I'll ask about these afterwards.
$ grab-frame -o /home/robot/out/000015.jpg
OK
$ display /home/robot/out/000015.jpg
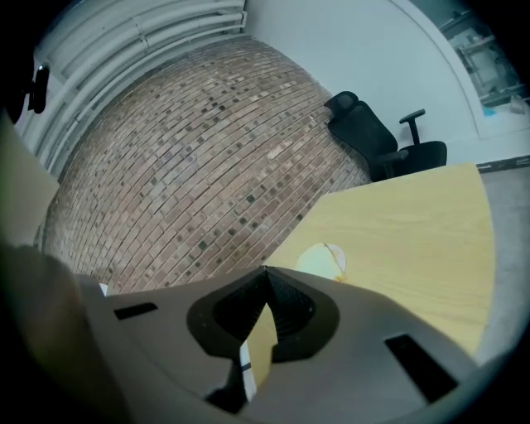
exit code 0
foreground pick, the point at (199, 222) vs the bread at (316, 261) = the bread at (316, 261)
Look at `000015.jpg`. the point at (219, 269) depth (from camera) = 68cm
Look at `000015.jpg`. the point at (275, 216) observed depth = 76cm
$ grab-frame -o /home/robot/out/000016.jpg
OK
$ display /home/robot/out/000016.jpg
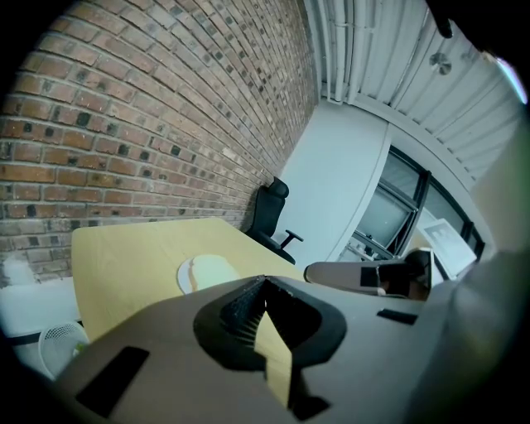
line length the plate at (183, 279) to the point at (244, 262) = 22cm
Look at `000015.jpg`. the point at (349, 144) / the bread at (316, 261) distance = 93cm
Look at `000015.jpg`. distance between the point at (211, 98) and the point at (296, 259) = 111cm
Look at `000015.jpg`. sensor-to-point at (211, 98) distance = 67cm
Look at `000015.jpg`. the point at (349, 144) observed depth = 78cm
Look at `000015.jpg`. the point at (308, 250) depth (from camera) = 37cm
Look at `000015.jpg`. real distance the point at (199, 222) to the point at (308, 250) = 59cm
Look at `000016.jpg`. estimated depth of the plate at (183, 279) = 23cm
